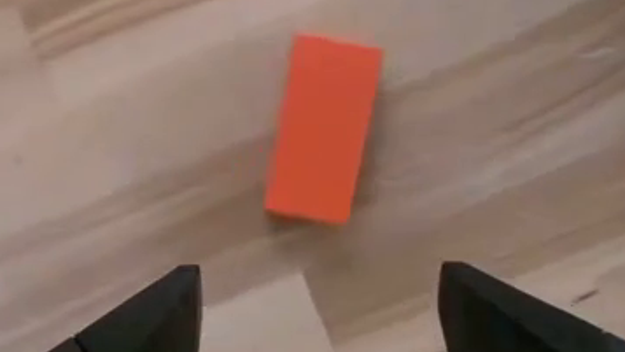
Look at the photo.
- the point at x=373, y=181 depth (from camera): 8.3 inches
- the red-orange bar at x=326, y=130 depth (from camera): 7.5 inches
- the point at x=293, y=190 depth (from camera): 7.6 inches
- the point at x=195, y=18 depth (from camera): 7.9 inches
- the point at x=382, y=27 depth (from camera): 8.1 inches
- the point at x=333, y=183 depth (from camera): 7.6 inches
